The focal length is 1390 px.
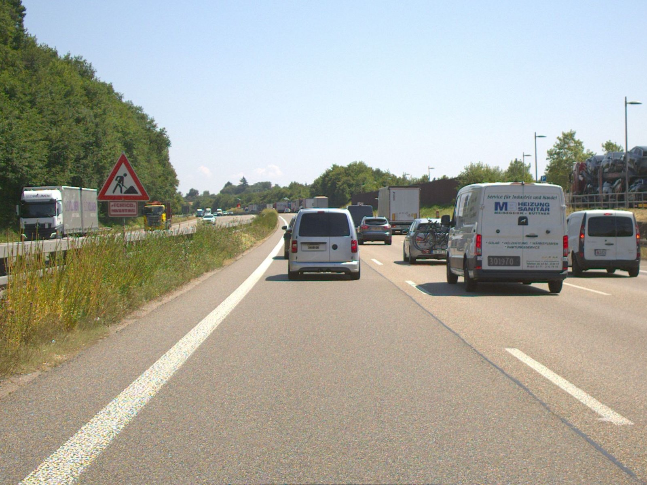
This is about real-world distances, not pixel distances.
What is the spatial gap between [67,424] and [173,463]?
6.25ft

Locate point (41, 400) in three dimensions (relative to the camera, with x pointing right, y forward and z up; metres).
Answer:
(-2.36, 11.58, -1.31)

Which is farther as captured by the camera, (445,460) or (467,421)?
(467,421)

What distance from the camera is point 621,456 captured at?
9.07 m

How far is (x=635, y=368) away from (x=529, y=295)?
13.0 metres

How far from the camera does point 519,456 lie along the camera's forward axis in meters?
9.04

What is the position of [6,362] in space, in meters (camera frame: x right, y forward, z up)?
(-3.21, 14.04, -1.21)

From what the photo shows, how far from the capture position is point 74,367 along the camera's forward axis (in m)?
14.2

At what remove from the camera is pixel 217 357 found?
15295 mm

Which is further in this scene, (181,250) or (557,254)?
(181,250)

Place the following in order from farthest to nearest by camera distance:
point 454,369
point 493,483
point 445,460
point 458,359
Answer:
point 458,359 > point 454,369 > point 445,460 > point 493,483

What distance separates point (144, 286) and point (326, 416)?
42.8 ft

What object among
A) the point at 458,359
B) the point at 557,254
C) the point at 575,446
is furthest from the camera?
the point at 557,254

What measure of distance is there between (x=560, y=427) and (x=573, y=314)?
486 inches

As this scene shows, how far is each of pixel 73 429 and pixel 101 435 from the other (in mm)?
470

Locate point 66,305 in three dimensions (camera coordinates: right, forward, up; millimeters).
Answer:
(-3377, 18185, -820)

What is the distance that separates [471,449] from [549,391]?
3.18 m

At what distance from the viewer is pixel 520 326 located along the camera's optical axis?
777 inches

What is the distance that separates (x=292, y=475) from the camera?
8.28m

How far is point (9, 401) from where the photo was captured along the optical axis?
1172 cm

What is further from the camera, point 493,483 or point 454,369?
point 454,369

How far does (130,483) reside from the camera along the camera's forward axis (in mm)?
8048

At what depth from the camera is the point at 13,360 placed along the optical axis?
46.5ft
